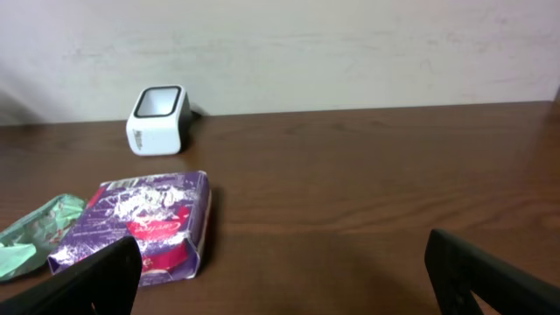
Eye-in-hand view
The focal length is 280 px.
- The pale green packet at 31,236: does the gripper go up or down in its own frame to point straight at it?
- down
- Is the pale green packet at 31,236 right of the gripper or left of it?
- left
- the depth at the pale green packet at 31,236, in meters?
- 0.281 m
